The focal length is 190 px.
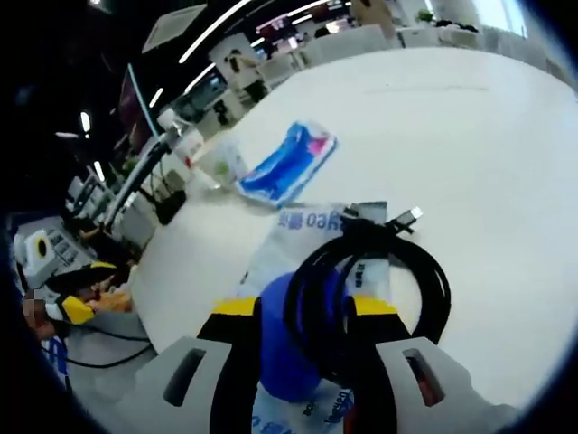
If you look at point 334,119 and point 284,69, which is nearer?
point 334,119

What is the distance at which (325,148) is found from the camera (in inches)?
9.57

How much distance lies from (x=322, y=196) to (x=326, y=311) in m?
0.118

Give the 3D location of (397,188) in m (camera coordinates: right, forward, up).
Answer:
(0.092, 0.160, 0.022)

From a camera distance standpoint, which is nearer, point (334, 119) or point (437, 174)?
point (437, 174)

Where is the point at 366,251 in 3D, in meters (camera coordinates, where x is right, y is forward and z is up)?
(0.048, 0.128, -0.028)

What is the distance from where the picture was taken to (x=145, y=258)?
0.338 meters

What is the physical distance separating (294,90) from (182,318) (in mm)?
679

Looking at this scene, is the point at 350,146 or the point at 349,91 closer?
the point at 350,146

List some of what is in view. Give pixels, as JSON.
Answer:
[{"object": "coiled black cable", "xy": [375, 285]}]

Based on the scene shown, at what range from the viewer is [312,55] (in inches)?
123.77

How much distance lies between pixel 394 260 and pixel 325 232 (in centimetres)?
5.8

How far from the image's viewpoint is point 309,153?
25.2cm

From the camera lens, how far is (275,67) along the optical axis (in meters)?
2.225

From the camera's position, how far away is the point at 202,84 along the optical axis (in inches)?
132.89

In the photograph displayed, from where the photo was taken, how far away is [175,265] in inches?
9.95

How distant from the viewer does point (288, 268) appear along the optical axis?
15.3 centimetres

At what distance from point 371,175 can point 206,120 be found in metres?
4.642
